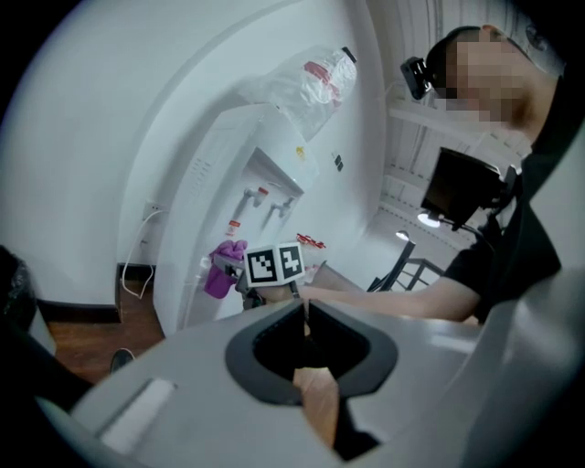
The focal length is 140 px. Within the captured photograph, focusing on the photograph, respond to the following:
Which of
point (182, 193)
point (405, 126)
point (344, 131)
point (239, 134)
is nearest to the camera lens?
point (239, 134)

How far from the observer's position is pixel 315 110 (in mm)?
333

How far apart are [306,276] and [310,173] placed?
127.9 centimetres

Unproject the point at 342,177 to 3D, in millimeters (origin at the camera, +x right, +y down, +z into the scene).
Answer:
(560, -686, 1608)

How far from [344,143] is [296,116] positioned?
4.114ft

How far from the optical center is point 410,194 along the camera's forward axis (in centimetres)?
320.7

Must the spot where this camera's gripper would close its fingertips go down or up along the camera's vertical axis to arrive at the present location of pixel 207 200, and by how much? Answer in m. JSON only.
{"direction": "up", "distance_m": 0.118}

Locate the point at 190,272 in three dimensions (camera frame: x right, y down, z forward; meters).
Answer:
(-0.246, 0.093, 0.264)

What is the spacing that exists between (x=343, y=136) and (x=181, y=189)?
147.9 cm

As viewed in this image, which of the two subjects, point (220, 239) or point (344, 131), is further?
point (344, 131)

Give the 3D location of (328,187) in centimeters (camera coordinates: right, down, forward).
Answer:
(35.2, -50.7, 149.4)

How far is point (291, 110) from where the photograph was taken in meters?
0.310

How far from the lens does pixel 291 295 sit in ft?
0.736

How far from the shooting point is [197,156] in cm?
32.6

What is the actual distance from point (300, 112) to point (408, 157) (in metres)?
3.302

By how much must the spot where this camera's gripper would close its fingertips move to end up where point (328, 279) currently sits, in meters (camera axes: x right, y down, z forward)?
(0.501, 0.709, 2.044)

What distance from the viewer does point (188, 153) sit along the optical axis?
0.435 meters

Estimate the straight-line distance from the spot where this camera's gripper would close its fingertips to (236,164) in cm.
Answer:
25.8

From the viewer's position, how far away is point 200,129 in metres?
0.416

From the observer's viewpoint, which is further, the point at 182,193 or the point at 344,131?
the point at 344,131

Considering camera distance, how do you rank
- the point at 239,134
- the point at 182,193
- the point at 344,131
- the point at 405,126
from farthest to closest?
the point at 405,126
the point at 344,131
the point at 182,193
the point at 239,134

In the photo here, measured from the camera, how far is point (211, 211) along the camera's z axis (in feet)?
0.811

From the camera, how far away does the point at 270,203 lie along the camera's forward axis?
403 mm

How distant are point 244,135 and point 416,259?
213.4 cm

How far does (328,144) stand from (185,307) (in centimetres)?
143.9

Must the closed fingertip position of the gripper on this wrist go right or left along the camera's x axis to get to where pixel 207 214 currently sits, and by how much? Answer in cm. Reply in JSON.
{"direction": "left", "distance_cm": 18.5}
